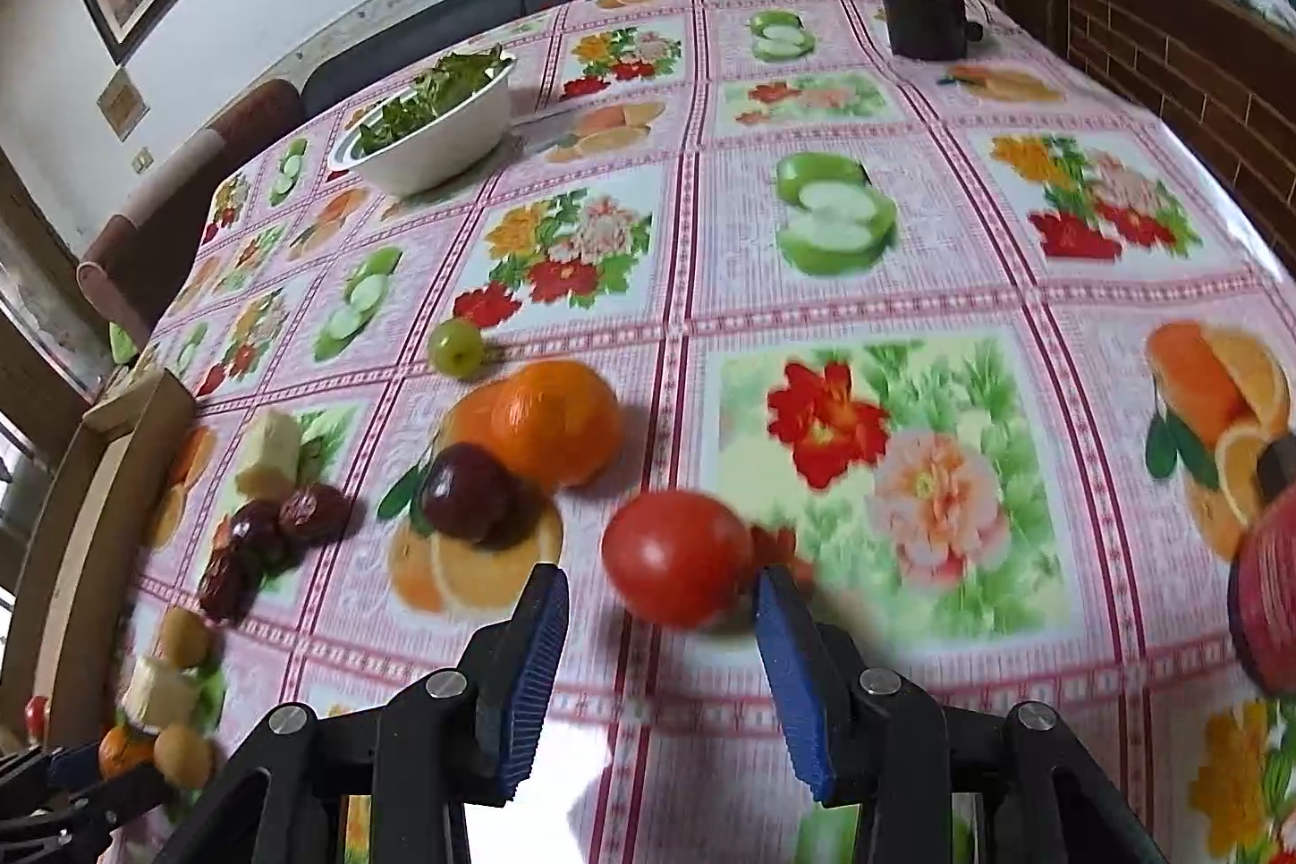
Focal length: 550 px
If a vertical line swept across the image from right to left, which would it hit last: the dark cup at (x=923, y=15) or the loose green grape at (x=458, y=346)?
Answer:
the loose green grape
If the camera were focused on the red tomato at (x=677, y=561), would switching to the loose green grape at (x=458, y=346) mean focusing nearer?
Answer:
no
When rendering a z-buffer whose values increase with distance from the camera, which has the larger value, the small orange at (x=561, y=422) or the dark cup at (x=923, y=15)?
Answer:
the dark cup
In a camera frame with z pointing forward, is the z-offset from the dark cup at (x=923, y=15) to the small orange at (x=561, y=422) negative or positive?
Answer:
negative
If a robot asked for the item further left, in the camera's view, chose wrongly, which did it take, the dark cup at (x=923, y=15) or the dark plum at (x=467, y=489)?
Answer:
the dark cup
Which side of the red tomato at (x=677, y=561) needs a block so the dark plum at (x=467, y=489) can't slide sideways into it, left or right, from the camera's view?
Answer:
left
